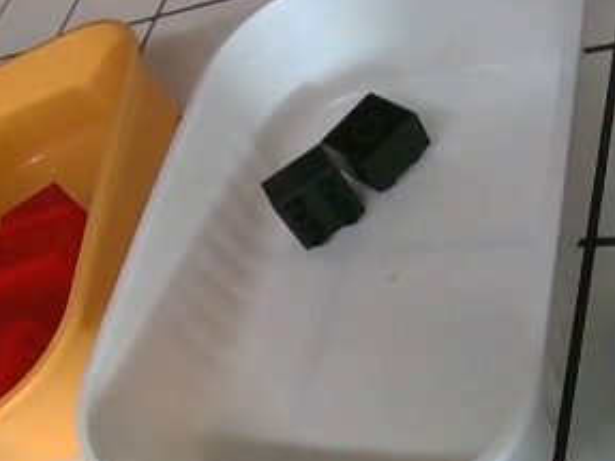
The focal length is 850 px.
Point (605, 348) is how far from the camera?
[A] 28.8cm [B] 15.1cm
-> [A]
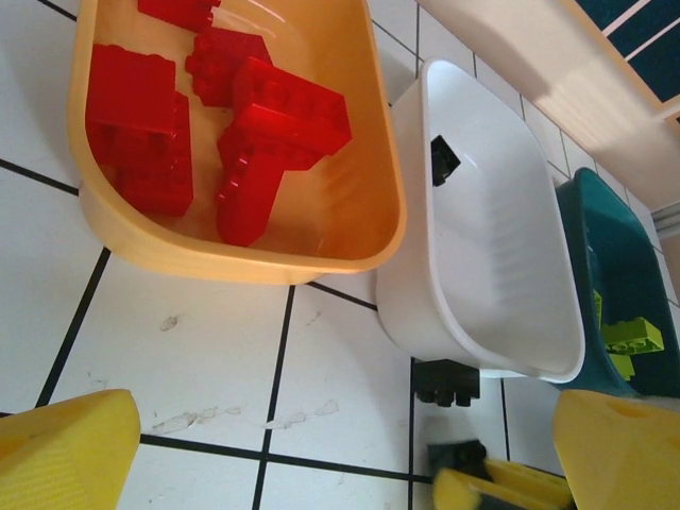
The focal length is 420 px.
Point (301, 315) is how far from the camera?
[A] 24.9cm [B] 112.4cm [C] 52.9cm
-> [A]
